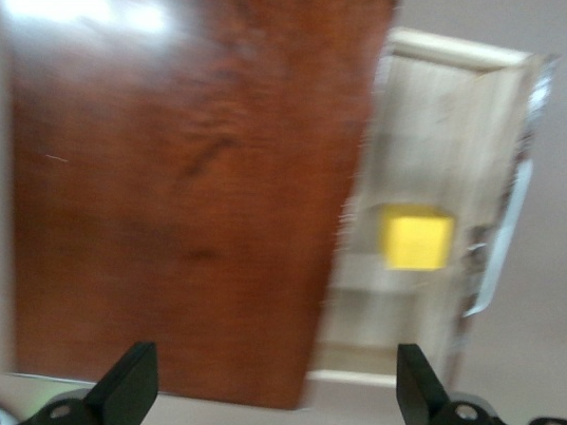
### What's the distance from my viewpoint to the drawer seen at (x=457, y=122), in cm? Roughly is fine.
approximately 39 cm

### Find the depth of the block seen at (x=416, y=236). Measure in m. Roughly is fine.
approximately 0.39 m

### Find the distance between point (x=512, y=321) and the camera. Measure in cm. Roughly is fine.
approximately 57 cm

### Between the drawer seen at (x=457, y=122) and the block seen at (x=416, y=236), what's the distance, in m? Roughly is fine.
approximately 0.12 m

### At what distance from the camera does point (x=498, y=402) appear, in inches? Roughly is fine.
approximately 24 in

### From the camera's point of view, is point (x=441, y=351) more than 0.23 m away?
yes

